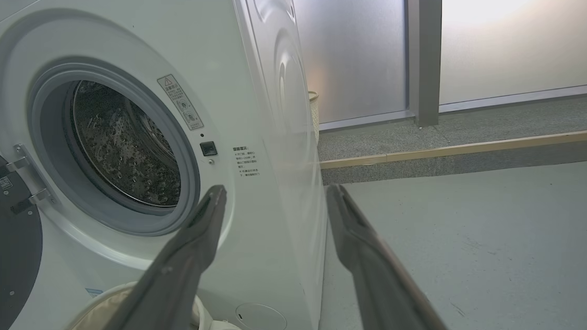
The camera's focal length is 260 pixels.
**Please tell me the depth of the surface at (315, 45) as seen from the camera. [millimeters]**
Depth: 1032 millimeters.

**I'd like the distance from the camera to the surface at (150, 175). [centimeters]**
72.3 centimeters or so.

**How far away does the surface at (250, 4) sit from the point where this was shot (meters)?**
Close to 0.294 meters.

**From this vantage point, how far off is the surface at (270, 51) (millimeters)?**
About 358 millimeters from the camera.

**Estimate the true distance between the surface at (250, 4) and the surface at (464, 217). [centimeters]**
About 77.5 centimeters.

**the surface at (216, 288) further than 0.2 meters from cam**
yes

